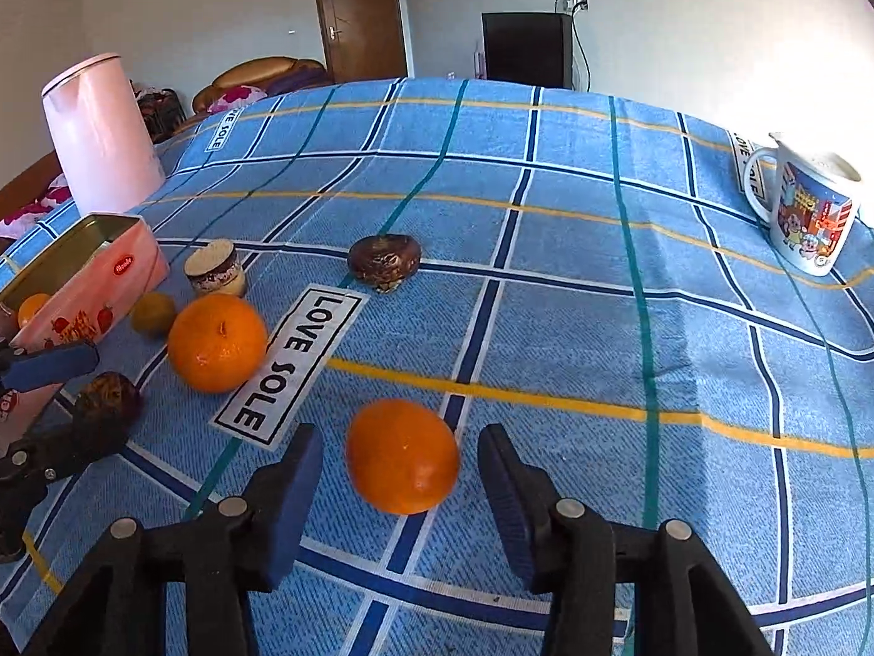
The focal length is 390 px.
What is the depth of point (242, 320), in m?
0.154
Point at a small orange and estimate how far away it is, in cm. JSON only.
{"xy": [403, 457], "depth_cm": 10.3}
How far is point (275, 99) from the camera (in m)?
0.419
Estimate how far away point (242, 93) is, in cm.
280.3
